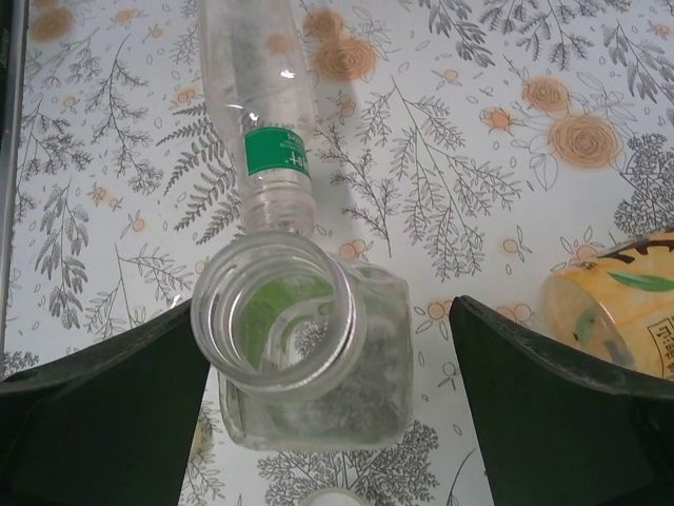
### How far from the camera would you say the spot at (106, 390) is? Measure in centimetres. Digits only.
7.9

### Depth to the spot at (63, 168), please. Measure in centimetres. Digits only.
29.7

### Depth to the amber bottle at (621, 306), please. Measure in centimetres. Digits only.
16.1

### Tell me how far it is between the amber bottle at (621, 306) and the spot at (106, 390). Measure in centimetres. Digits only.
17.6

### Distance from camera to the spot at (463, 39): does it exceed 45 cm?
no

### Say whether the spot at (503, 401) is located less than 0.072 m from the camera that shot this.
no

